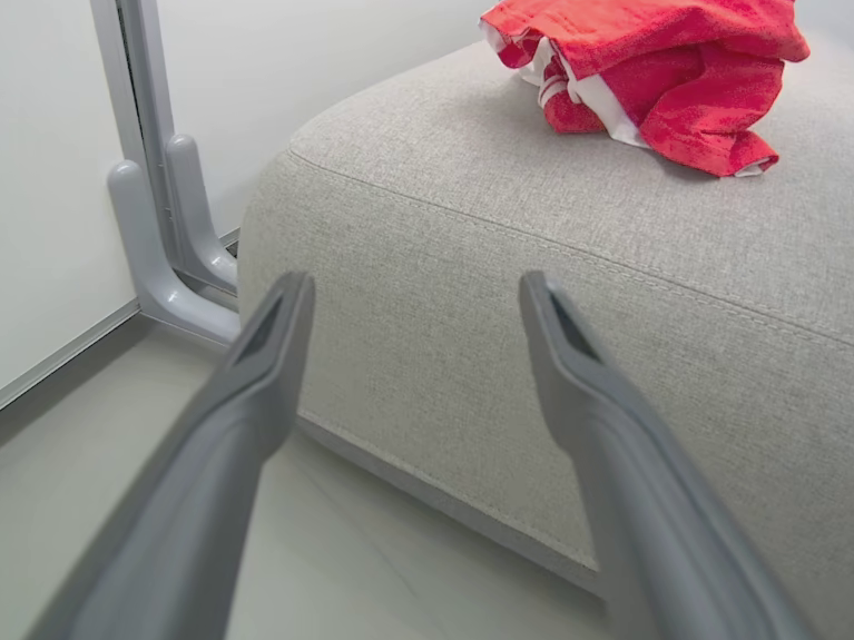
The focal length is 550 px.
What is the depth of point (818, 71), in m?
0.586
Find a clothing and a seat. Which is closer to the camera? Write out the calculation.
Clothing: at (670, 21), depth ≈ 30.9 cm
Seat: at (726, 309), depth ≈ 27.8 cm
Depths: 27.8 < 30.9
Closer: seat
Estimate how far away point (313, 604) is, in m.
0.446
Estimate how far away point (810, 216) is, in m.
0.311
